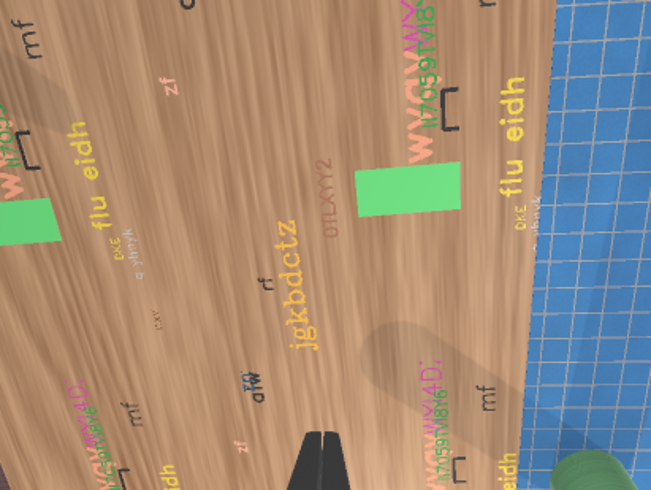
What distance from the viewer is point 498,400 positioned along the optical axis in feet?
0.72

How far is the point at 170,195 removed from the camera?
0.20 m

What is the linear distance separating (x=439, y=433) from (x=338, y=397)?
0.172 ft

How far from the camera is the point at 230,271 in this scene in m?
0.21

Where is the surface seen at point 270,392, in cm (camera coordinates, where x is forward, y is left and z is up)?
(23.1, 2.6, -7.0)

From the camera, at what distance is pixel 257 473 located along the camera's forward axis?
0.811 feet

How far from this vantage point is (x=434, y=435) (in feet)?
0.76

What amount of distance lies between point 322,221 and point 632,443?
180 mm

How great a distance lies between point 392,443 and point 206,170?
0.15m

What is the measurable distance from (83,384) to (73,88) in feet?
0.46

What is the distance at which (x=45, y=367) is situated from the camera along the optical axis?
0.780ft

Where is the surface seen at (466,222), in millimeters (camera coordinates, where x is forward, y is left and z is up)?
(196, -58, 9)

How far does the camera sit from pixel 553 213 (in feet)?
0.63

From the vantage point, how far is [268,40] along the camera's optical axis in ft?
0.59

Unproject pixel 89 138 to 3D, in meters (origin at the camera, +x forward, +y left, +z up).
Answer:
(0.200, 0.096, 0.043)

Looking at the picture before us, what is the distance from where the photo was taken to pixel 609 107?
177 millimetres
